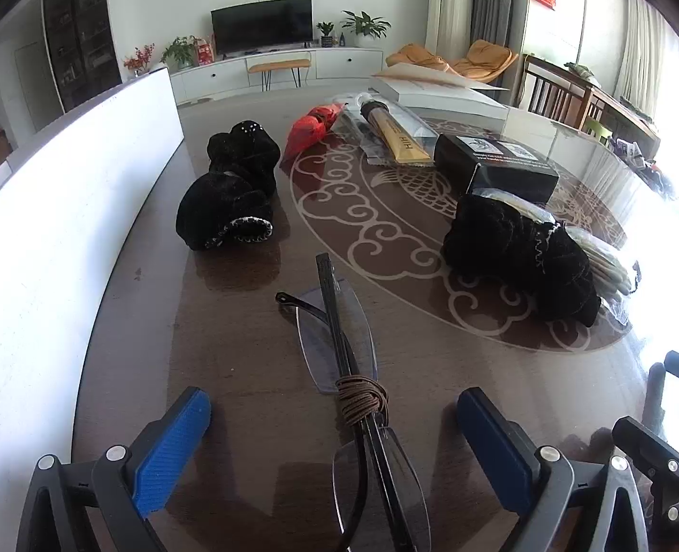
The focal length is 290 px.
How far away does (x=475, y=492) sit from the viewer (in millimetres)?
84

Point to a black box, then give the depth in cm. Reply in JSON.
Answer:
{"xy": [497, 167], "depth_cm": 18.8}

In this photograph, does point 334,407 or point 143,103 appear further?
point 143,103

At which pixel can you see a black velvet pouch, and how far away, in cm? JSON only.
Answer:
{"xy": [229, 195], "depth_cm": 14.6}

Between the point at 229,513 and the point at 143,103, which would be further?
the point at 143,103

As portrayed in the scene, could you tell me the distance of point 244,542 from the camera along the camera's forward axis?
71 mm

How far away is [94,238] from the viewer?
0.137 m

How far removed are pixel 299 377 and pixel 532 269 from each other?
0.421ft

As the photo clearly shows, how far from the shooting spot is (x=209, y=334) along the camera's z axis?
130mm

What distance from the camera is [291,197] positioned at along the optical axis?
20.3cm

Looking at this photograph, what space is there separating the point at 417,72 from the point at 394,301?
0.448 metres

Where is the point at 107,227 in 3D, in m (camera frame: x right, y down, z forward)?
(-0.157, -0.038, 0.152)

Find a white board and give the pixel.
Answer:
[53,224]

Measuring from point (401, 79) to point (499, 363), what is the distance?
1.570 feet

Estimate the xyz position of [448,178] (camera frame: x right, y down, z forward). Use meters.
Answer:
(0.090, -0.082, 0.224)

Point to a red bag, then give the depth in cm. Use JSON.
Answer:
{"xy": [313, 126], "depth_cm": 23.5}

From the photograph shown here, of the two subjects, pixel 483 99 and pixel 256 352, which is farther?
pixel 483 99

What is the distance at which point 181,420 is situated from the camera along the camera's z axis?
79 mm

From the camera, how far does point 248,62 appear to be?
2.014 m

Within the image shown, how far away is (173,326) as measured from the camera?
0.435 feet

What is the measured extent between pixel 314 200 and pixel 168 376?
5.69 inches
